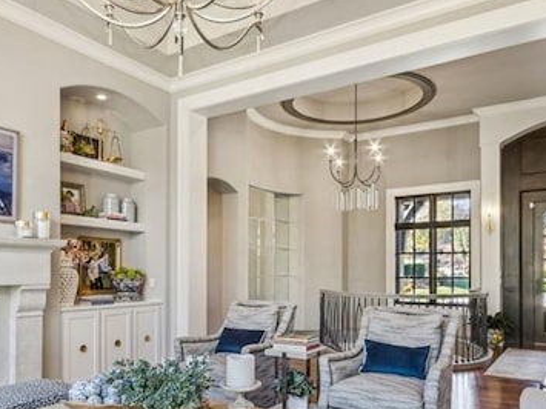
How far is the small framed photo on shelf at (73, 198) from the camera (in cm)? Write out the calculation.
Endpoints: (73, 182), (73, 214)
True size ≈ 33.4 cm
Size in pixels = 214 − 182 = 32 px
Focal length ≈ 480 px
Distance from the camera = focal length × true size / size in pixels = 480 × 33.4 / 32 = 501.0 cm
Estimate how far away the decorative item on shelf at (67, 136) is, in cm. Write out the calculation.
Endpoints: (65, 119), (65, 152)
True size ≈ 33.5 cm
Size in pixels = 152 − 119 = 33 px
Distance from the camera = focal length × true size / size in pixels = 480 × 33.5 / 33 = 487.3 cm
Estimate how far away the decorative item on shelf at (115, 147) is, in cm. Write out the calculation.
Endpoints: (114, 131), (114, 164)
True size ≈ 37.4 cm
Size in pixels = 164 − 131 = 33 px
Distance from the camera = focal length × true size / size in pixels = 480 × 37.4 / 33 = 544.0 cm
